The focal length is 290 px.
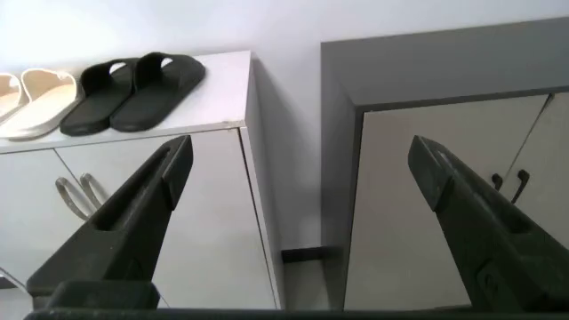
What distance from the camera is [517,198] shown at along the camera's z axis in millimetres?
533

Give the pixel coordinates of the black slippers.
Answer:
(133, 89)

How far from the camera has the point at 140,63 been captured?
43.7cm

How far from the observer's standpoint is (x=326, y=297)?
851 mm

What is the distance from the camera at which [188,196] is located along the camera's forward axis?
0.440 metres

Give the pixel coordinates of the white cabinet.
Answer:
[213,186]
